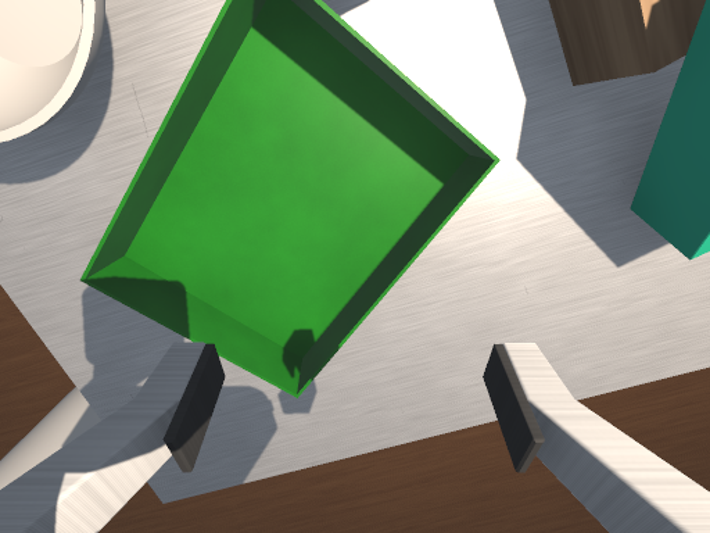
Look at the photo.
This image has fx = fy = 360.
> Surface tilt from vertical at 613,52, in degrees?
Around 0°
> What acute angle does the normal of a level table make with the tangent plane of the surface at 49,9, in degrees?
Around 90°
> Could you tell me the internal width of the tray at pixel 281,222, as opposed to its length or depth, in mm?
Around 137 mm
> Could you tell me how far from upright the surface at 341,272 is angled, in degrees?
Around 90°
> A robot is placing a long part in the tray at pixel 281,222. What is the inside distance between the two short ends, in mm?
Around 179 mm
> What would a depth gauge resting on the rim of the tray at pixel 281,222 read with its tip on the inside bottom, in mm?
Around 38 mm
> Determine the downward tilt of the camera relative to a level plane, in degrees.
Around 68°
